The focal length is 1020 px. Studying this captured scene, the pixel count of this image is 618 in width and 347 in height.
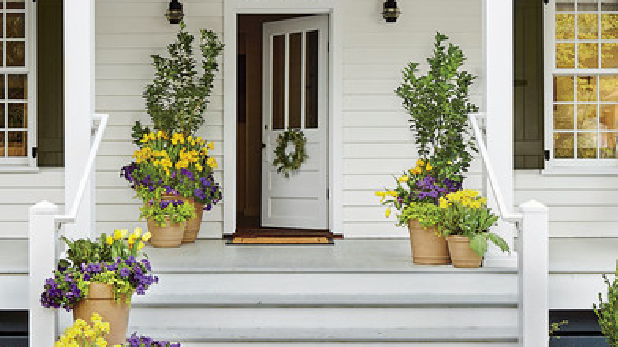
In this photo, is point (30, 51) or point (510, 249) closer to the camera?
point (510, 249)

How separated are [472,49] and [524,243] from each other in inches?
119

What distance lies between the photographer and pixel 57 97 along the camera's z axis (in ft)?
27.0

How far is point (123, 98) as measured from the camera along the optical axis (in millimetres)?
8379

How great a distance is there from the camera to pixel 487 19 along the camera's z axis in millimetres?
6351

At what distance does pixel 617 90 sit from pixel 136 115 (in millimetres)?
3989

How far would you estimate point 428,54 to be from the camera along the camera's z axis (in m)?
8.40

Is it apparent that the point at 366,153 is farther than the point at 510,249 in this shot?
Yes

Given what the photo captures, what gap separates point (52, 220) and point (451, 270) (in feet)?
7.86

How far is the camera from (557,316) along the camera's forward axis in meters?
6.48

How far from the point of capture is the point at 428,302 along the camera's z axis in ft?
20.0

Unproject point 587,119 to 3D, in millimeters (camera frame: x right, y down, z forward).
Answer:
(2314, -455, 8487)

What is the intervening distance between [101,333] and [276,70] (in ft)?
13.5

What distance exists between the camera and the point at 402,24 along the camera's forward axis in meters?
8.38

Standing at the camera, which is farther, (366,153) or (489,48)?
(366,153)

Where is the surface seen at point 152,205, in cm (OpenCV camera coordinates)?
(-113, 23, 736)

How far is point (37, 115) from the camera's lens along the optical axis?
8.36 metres

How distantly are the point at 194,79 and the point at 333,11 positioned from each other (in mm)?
1268

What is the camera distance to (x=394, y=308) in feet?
20.0

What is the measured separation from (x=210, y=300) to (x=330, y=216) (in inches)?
101

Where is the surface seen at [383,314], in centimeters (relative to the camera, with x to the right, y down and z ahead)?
(44, 83, 609)
